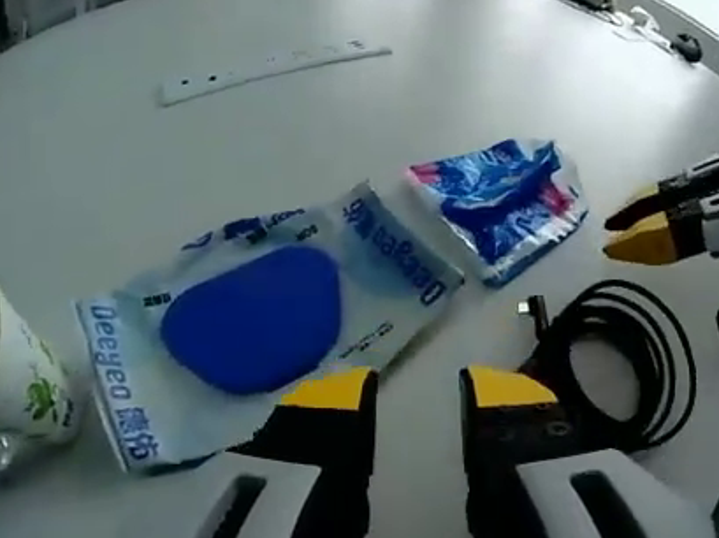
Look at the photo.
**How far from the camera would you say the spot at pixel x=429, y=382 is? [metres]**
0.194 metres

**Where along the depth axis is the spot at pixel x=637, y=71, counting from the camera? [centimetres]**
55.2 centimetres

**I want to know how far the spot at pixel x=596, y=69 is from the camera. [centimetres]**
49.7 centimetres

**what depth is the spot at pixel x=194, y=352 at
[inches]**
7.2 inches

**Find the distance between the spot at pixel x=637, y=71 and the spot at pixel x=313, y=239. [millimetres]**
806 millimetres

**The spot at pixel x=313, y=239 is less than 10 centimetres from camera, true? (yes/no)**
no

